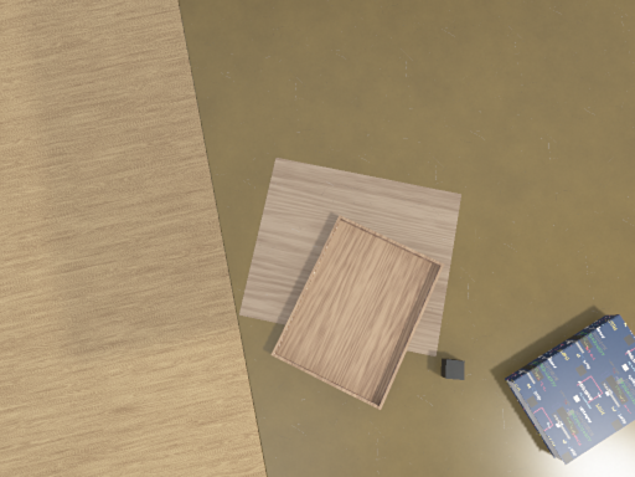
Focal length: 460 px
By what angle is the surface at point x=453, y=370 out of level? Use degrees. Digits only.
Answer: 1
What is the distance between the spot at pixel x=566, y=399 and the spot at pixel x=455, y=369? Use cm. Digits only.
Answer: 15.5
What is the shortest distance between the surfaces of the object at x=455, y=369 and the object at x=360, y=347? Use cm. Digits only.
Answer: 5.4
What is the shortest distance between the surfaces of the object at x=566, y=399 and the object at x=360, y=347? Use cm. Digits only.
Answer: 14.8
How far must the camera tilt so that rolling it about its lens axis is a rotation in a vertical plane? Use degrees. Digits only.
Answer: 80
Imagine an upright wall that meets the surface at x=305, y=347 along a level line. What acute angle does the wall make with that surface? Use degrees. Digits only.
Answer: 90
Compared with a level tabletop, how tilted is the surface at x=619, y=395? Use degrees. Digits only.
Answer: 0
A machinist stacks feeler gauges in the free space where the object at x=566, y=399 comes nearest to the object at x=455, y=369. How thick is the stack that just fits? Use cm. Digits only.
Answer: 6.7
